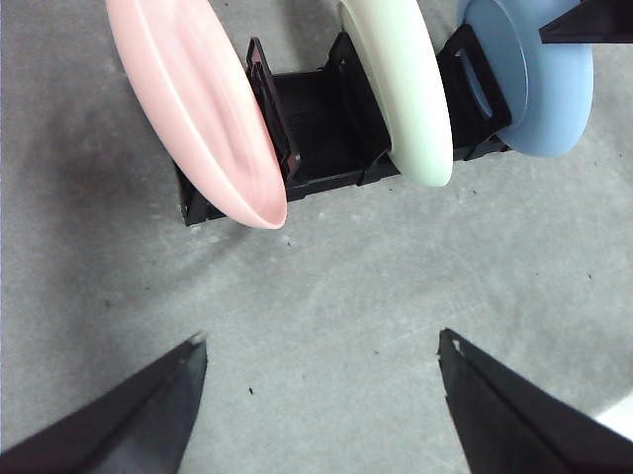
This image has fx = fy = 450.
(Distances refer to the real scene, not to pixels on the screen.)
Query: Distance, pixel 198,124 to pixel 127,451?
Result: 16.8 centimetres
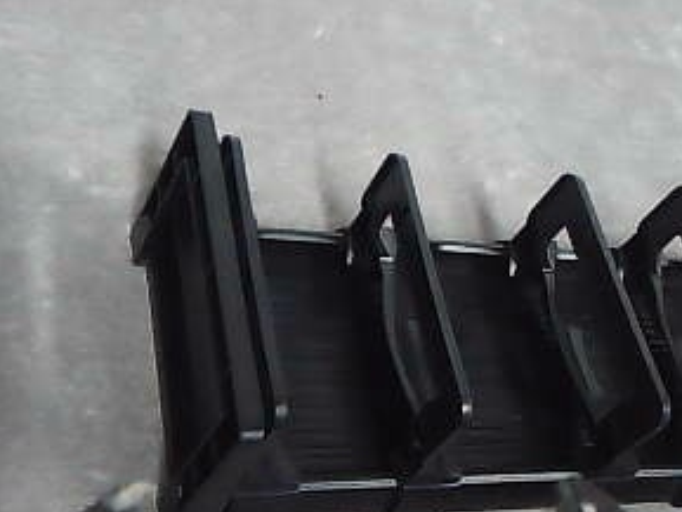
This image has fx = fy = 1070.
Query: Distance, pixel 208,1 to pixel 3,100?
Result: 12.2 centimetres
